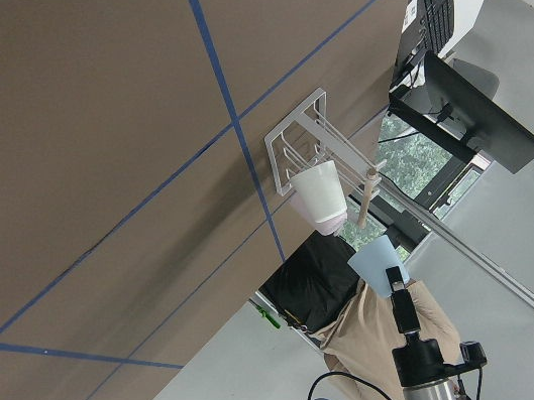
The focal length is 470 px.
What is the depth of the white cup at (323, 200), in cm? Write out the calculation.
Real size ≈ 8.3 cm
Opposite edges: (310, 169), (332, 218)
Size in pixels = √((332 − 310)² + (218 − 169)²) = 54 px
Depth = focal length × real size ÷ size in pixels = 470 × 8.3 ÷ 54 = 72.2 cm
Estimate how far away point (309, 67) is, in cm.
70.3
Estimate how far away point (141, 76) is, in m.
0.451
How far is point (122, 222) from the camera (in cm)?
58.7
